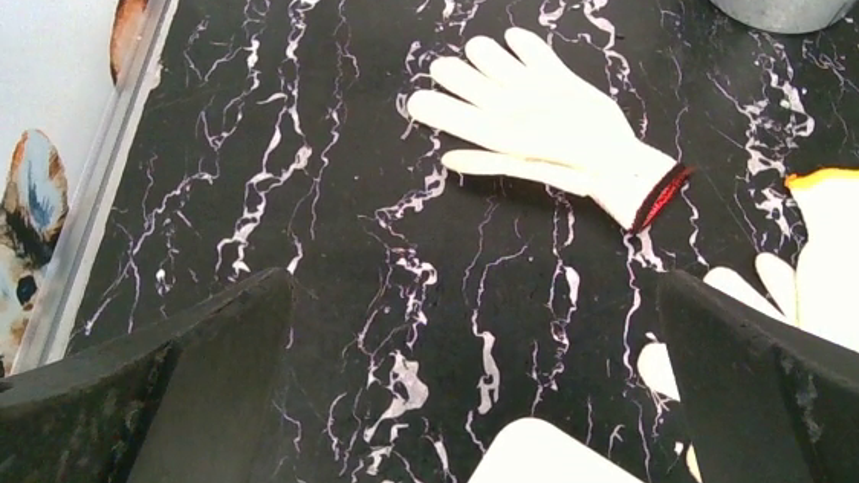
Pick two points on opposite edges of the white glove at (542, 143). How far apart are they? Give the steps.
True span ≈ 21.1 cm
Opposite edges: (442, 58), (642, 228)
Span in pixels = √((642 − 442)² + (228 − 58)²) = 262 px
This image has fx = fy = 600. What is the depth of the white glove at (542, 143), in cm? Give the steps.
Depth = focal length × true span / span in pixels = 600 × 21.1 / 262 = 48.3 cm
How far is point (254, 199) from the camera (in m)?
0.45
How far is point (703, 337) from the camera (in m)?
0.12
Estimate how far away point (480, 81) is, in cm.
48.1
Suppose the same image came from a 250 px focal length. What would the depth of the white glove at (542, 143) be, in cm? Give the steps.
Depth = focal length × true span / span in pixels = 250 × 21.1 / 262 = 20.1 cm
